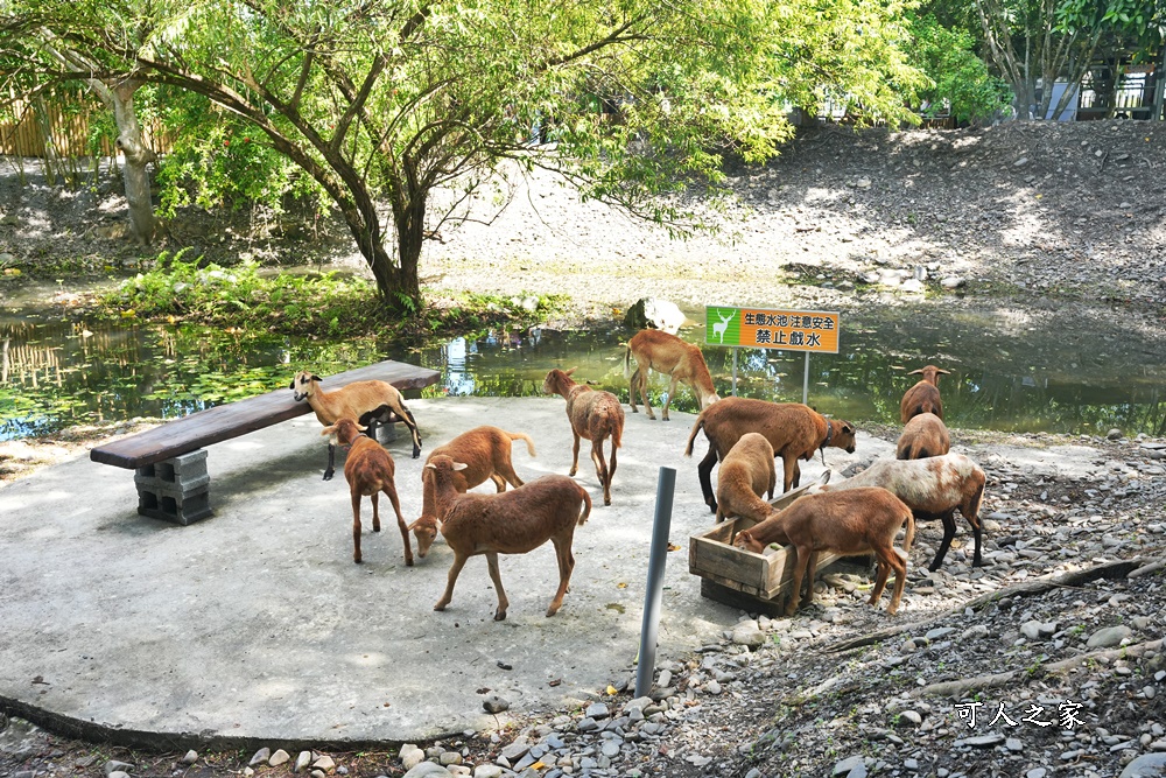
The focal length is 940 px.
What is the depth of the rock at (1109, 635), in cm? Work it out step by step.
Endpoints: (1086, 641), (1131, 634)
Actual size ≈ 21.0 cm
Size in the image = √((1131 − 1086)² + (641 − 634)²) = 46 px
Distance = focal length × actual size ÷ size in the image = 940 × 21.0 ÷ 46 = 429.1 cm
